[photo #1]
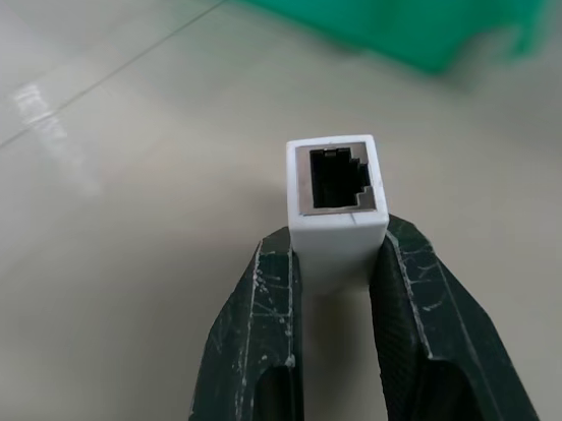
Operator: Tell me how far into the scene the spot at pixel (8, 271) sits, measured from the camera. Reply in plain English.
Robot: It's roughly 11.0 cm from the lens.
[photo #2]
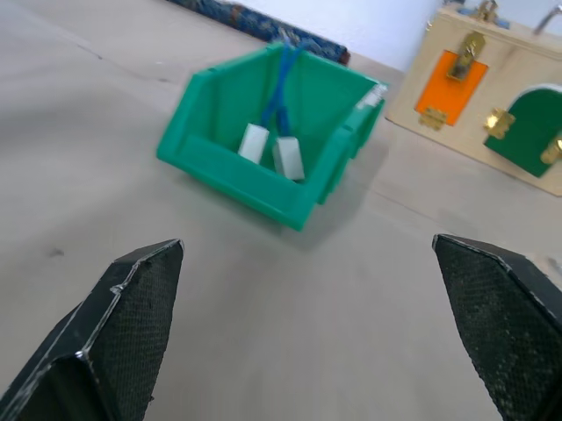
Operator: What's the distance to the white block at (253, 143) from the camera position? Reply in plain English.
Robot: Around 26.4 cm.
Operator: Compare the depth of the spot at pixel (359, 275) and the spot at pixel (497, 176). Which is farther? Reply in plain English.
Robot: I think the spot at pixel (497, 176).
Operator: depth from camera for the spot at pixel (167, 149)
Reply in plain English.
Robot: Its depth is about 23.3 cm.
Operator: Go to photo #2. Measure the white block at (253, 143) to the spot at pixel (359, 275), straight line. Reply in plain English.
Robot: My estimate is 12.3 cm.
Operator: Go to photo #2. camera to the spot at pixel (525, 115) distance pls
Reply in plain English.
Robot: 35.8 cm or so.
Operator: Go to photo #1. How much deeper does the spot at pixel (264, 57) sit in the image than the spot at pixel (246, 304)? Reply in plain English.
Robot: I'd say 9.8 cm.
